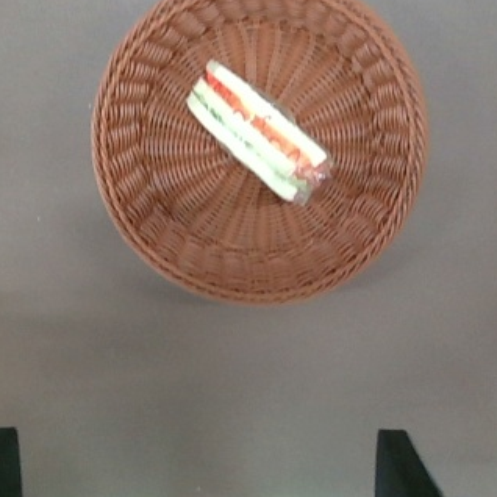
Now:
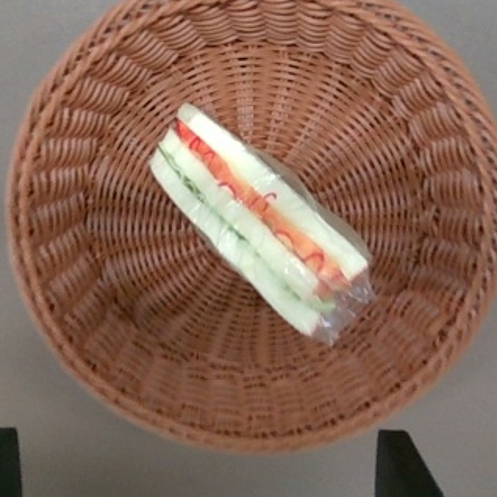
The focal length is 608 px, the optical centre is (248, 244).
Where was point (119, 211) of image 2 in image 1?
[163, 136]
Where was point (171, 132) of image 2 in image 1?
[201, 79]
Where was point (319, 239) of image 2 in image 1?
[297, 143]
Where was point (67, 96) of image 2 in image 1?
[134, 54]
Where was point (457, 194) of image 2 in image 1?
[394, 123]
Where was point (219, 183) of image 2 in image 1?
[234, 111]
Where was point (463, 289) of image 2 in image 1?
[398, 189]
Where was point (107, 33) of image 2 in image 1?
[161, 12]
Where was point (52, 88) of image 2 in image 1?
[125, 48]
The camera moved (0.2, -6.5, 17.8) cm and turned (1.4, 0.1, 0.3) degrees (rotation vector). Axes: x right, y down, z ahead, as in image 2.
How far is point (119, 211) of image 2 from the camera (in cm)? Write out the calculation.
In image 1: (163, 136)
Lens distortion: small
With the camera's turn undone = (163, 136) rotated by (-1.4, -0.1, -0.3) degrees = (162, 152)
Shift in y = 152 − 211 = -59 px
Pixels from centre = 152 − 244 = -92 px
Depth = (focal length × move down − pixels from centre × move ahead) ÷ shift = (608 × (-6.5) − (-92) × 17.8) ÷ (-59) = (-3952 − (-1637.6)) ÷ (-59) = -2314.4 ÷ (-59) = 39.2 cm
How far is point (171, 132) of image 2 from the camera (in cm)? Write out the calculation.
In image 1: (201, 79)
Lens distortion: small
With the camera's turn undone = (201, 79) rotated by (-1.4, -0.1, -0.3) degrees = (199, 95)
Shift in y = 95 − 132 = -37 px
Pixels from centre = 95 − 244 = -149 px
Depth = (focal length × move down − pixels from centre × move ahead) ÷ shift = (608 × (-6.5) − (-149) × 17.8) ÷ (-37) = (-3952 − (-2652.2)) ÷ (-37) = -1299.8 ÷ (-37) = 35.1 cm
